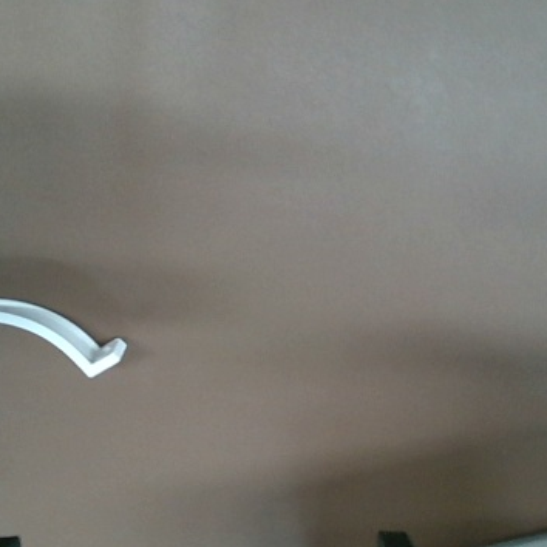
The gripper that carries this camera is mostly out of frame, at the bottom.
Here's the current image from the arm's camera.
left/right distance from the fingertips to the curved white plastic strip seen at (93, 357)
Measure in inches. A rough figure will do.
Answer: It comes to 3 inches to the left.
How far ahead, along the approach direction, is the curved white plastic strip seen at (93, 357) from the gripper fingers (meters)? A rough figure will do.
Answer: Estimated 0.24 meters.
